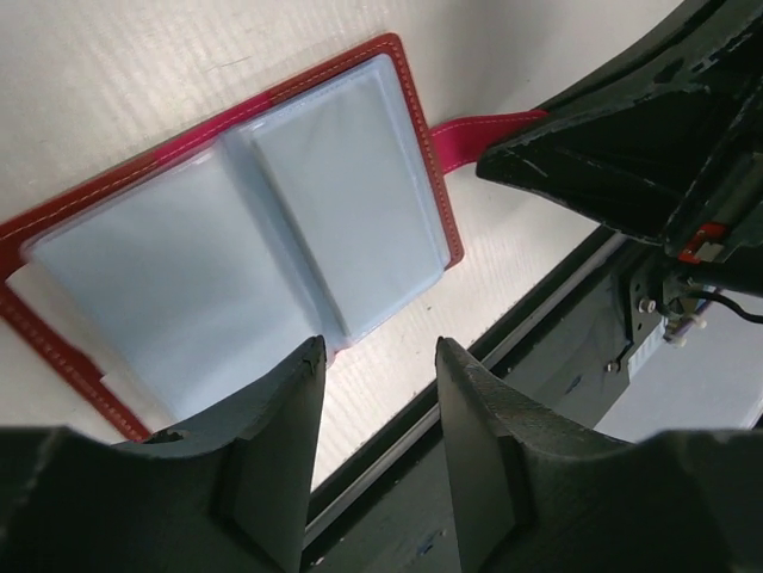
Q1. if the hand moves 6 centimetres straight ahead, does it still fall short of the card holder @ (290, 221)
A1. No.

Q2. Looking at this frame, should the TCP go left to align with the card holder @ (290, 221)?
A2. Yes.

